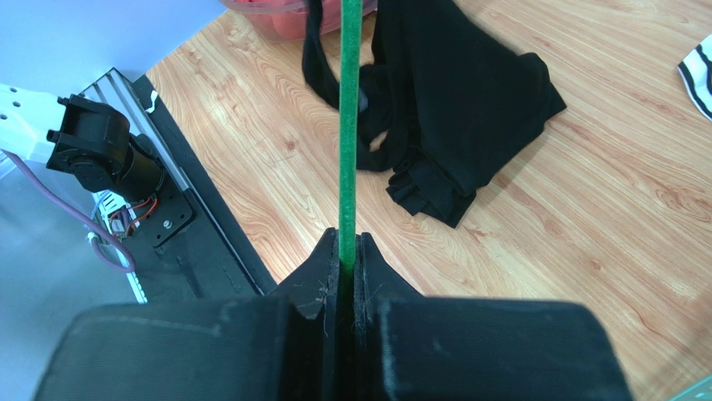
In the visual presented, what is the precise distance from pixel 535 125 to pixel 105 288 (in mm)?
564

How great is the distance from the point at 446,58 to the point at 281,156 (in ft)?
0.823

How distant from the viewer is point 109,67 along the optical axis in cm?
66.1

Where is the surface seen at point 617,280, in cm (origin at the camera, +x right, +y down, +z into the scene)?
(24.4, 7.5, 32.5)

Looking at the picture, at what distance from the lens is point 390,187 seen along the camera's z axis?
15.85 inches

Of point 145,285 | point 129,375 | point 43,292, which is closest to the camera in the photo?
point 129,375

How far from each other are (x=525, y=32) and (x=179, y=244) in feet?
1.734

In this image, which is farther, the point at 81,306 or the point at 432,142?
the point at 81,306

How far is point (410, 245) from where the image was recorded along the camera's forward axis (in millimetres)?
390

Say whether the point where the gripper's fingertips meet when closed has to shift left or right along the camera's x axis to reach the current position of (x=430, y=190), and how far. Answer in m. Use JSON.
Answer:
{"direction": "right", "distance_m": 0.083}

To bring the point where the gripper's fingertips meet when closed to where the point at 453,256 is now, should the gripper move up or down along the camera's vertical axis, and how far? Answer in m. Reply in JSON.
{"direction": "down", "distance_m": 0.042}

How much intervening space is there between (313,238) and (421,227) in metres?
0.127

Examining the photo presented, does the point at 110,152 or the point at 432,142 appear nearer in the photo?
the point at 432,142

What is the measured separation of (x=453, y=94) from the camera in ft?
1.150

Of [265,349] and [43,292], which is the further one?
[43,292]

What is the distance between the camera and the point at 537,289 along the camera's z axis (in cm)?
34.0

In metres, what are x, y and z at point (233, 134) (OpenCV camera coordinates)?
(-0.173, -0.095, 0.525)

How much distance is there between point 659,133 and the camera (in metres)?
0.368

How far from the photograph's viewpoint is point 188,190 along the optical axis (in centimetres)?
49.8

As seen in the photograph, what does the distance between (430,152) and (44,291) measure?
1.821 feet

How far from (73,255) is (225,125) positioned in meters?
0.285

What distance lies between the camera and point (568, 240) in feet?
1.148

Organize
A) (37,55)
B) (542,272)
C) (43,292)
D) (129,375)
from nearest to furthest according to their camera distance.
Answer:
(129,375)
(542,272)
(43,292)
(37,55)

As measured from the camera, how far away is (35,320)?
47.8 centimetres

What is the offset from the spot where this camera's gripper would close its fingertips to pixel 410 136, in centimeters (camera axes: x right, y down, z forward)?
(6.3, -8.4, 23.0)

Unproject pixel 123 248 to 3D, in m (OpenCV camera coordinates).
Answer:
(-0.286, 0.062, 0.447)

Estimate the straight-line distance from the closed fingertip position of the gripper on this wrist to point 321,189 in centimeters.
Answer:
30.3
